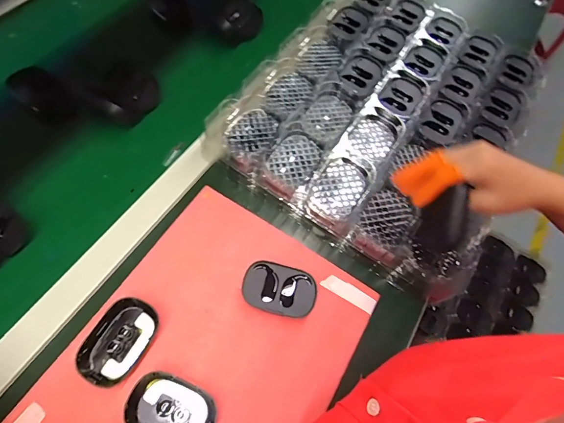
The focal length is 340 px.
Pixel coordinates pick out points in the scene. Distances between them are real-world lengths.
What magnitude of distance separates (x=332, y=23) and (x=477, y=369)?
1.844 ft

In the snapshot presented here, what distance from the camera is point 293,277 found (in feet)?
1.391

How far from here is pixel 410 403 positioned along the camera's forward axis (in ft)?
0.833

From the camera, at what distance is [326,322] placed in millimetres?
417

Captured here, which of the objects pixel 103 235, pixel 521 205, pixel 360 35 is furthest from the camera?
pixel 360 35

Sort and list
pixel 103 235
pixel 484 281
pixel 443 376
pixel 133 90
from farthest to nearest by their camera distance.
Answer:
pixel 133 90, pixel 103 235, pixel 484 281, pixel 443 376

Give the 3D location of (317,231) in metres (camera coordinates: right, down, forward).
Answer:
(0.048, 0.026, 0.460)

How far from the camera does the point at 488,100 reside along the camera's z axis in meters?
0.569

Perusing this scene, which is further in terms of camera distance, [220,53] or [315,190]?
[220,53]

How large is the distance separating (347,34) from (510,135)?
307 mm

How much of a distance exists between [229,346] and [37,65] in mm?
480

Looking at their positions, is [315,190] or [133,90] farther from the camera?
[133,90]

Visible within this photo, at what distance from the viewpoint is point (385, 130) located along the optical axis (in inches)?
20.39

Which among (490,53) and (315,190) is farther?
(490,53)

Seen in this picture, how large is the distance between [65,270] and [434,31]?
712 millimetres

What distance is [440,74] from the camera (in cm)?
58.8

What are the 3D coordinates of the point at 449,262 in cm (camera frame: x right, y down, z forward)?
(21.3, 6.4, 43.7)

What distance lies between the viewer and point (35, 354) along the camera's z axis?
14.16 inches

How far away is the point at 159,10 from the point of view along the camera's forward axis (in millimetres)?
607

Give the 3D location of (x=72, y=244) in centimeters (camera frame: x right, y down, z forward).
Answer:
(-27.0, 4.3, 44.4)

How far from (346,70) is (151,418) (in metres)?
0.535

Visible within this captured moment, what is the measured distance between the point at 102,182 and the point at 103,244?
0.289ft

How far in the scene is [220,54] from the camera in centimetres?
64.6
